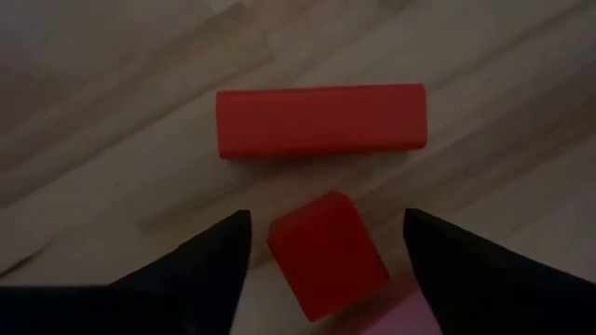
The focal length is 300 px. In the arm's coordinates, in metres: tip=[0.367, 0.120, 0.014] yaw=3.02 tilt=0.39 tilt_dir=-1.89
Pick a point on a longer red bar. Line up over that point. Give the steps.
Longer red bar: pixel (322, 120)
Going straight down, the gripper lands at: (327, 222)
Offset right in the picture ≈ -0.003 m
Offset up in the picture ≈ 0.037 m
Picture right, in the arm's axes = (cos(yaw), sin(yaw)) = (cos(3.02), sin(3.02)) = (-0.993, 0.121)
Picture up, in the arm's axes = (-sin(yaw), cos(yaw)) = (-0.121, -0.993)
Move = offset right × picture right + offset up × picture up = -0.003 × (-0.993, 0.121) + 0.037 × (-0.121, -0.993) = (-0.001, -0.037) m
Target = tip + move = (0.367, 0.120) + (-0.001, -0.037) = (0.366, 0.083) m
Distance to move = √((-0.001)² + (-0.037)²) = 0.037 m
Already lined up (within 0.02 m)? 0.037 ≥ 0.02, so no
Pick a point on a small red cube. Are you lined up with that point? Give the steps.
Small red cube: pixel (325, 256)
Going straight down, the gripper lands at: (327, 222)
Offset right in the picture ≈ -0.003 m
Offset up in the picture ≈ -0.009 m
Picture right, in the arm's axes = (cos(yaw), sin(yaw)) = (cos(3.02), sin(3.02)) = (-0.993, 0.121)
Picture up, in the arm's axes = (-sin(yaw), cos(yaw)) = (-0.121, -0.993)
Move = offset right × picture right + offset up × picture up = -0.003 × (-0.993, 0.121) + (-0.009) × (-0.121, -0.993) = (0.004, 0.009) m
Target = tip + move = (0.367, 0.120) + (0.004, 0.009) = (0.371, 0.129) m
Distance to move = √(0.004² + 0.009²) = 0.010 m
Lined up (within 0.02 m)? 0.010 < 0.02, so yes
